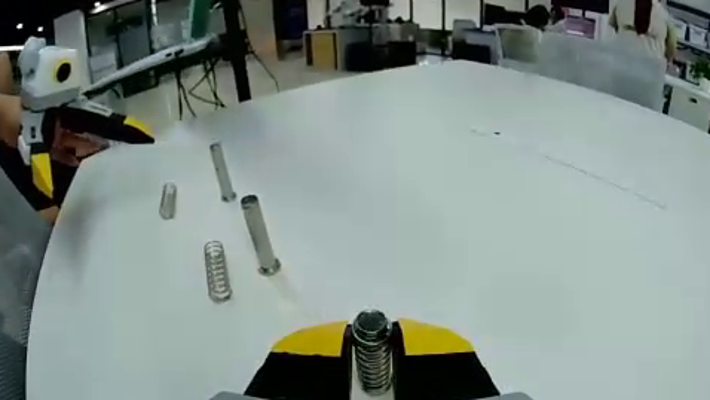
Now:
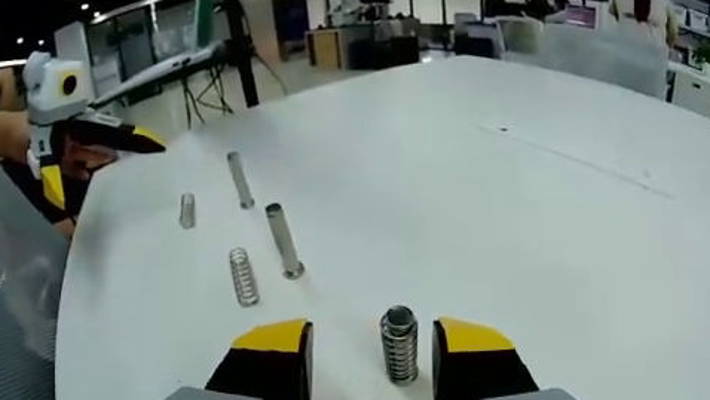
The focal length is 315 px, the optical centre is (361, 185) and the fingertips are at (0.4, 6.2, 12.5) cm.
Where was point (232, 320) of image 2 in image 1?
[205, 315]
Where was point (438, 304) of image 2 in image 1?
[413, 306]
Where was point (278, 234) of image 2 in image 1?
[254, 228]
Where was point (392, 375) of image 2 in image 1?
[364, 383]
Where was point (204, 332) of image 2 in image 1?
[174, 325]
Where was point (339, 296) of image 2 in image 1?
[316, 294]
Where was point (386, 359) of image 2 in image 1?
[358, 366]
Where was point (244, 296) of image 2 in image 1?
[216, 291]
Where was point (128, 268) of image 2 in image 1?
[106, 257]
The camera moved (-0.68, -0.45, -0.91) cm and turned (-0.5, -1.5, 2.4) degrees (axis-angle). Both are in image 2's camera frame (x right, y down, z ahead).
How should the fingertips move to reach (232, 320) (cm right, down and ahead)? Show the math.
Same point in image 1: (205, 315)
Lens distortion: too large to triangulate
Depth: about 18.9 cm
Right of the camera: about -8.9 cm
Down from the camera: about 9.3 cm
From the fingertips = (right, down, depth) - fingertips = (-8.9, 9.3, 18.9) - (0.4, 6.2, 12.5) = (-9.3, 3.1, 6.4) cm
Between the fingers? no
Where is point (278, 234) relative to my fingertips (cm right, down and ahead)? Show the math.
Same point in image 1: (254, 228)
Lens distortion: too large to triangulate
Depth: about 20.2 cm
Right of the camera: about -5.5 cm
Down from the camera: about 3.2 cm
From the fingertips = (right, down, depth) - fingertips = (-5.5, 3.2, 20.2) - (0.4, 6.2, 12.5) = (-5.9, -3.0, 7.7) cm
Between the fingers? no
